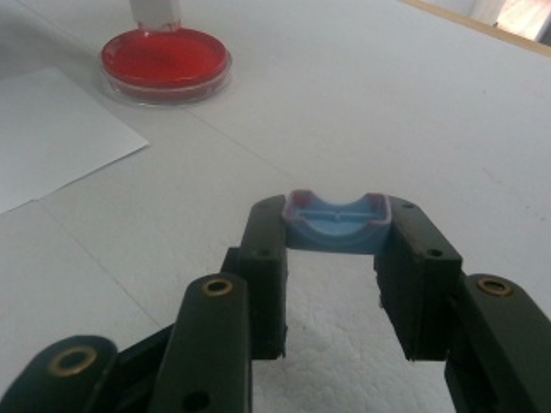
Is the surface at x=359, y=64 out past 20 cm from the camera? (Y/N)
Y
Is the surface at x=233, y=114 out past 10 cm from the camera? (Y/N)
Y
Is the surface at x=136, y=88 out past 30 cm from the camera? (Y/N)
N
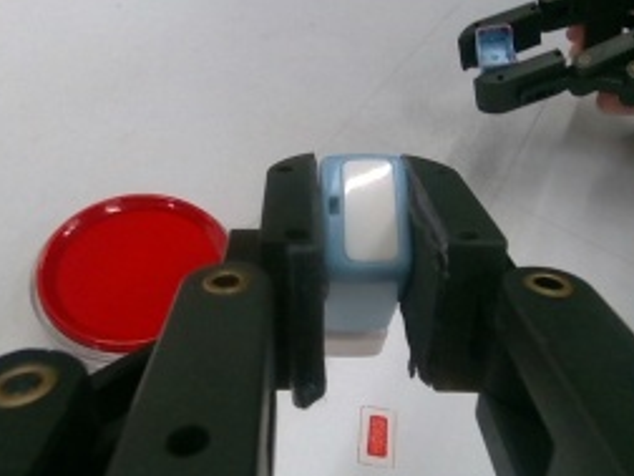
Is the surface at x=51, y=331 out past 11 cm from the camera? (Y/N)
Y
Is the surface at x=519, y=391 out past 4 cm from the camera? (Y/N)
Y
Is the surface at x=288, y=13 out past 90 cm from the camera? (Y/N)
N
